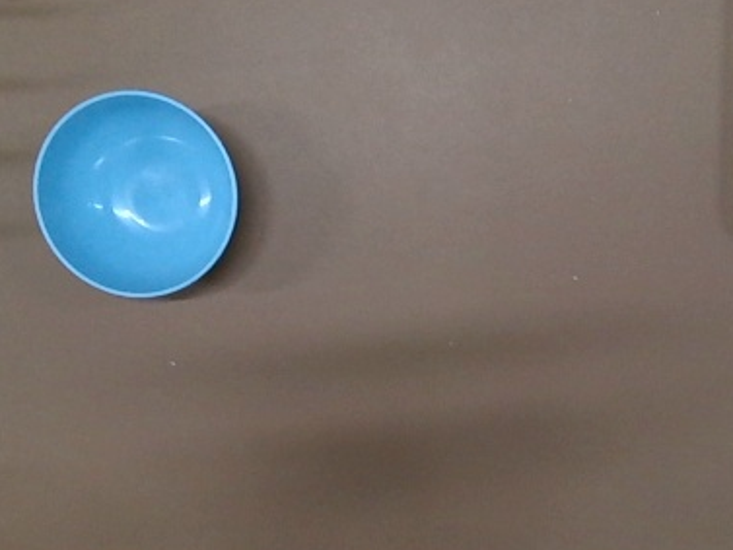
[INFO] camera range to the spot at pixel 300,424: 57 cm
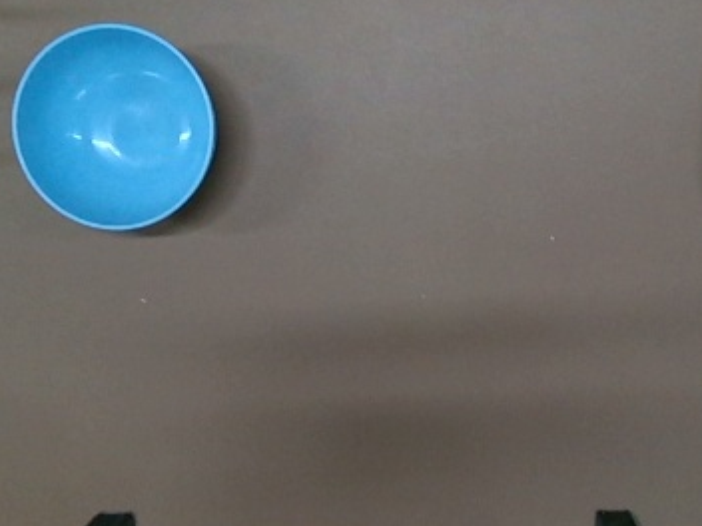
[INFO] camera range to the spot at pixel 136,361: 59 cm
